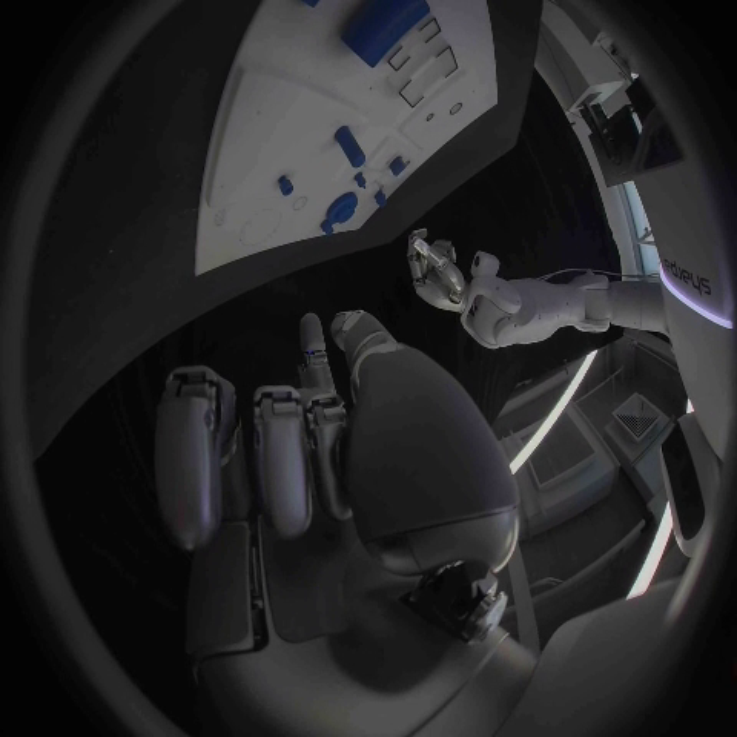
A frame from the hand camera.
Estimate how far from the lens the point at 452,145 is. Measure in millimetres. 307
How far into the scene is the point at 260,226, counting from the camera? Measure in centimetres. 22.9
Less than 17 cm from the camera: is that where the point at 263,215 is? No.
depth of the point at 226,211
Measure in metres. 0.166
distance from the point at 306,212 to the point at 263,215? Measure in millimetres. 78
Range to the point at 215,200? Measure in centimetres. 13.2
